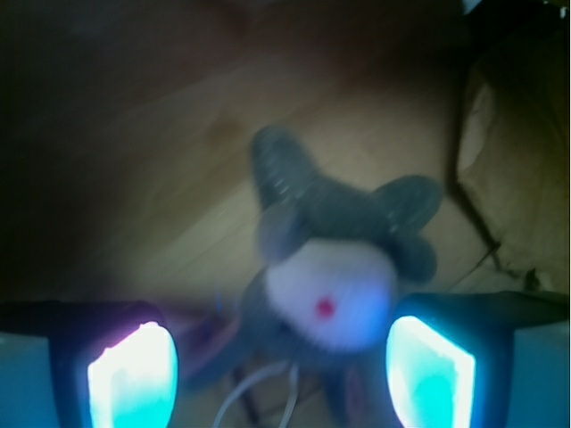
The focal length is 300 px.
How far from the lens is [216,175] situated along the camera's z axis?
0.317 ft

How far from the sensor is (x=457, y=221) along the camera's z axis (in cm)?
10.1

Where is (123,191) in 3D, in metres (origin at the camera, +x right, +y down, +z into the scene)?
(-0.044, -0.008, 0.087)

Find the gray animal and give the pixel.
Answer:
(335,258)

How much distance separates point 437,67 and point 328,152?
0.172 ft

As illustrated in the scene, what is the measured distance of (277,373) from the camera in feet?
0.309

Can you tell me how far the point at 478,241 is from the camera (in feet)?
0.329

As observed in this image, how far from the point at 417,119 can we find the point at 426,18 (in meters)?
0.035

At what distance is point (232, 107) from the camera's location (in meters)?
0.090

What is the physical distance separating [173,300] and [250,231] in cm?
3.4

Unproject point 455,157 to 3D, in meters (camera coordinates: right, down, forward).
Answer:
(0.066, -0.022, 0.103)

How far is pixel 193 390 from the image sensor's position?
0.304 feet

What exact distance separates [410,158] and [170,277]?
0.093 metres

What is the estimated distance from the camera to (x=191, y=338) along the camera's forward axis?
0.094 meters

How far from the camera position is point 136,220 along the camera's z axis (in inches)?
3.64
